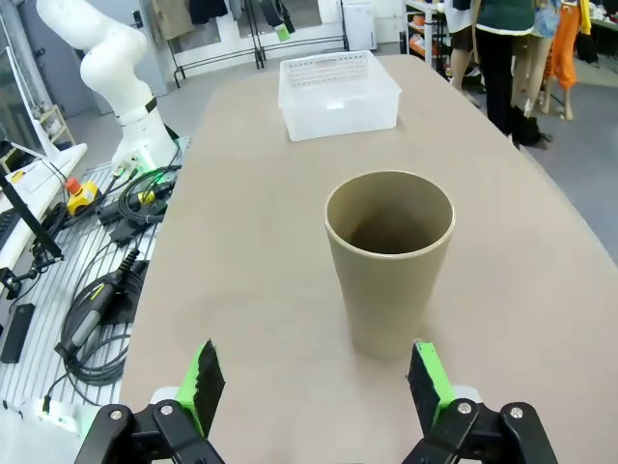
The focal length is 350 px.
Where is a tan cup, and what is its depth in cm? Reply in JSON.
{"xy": [389, 217], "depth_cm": 27.1}
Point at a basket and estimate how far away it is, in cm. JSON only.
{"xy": [361, 103], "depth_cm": 55.0}
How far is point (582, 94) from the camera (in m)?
2.52
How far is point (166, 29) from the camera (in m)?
3.10
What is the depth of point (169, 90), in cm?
360.0
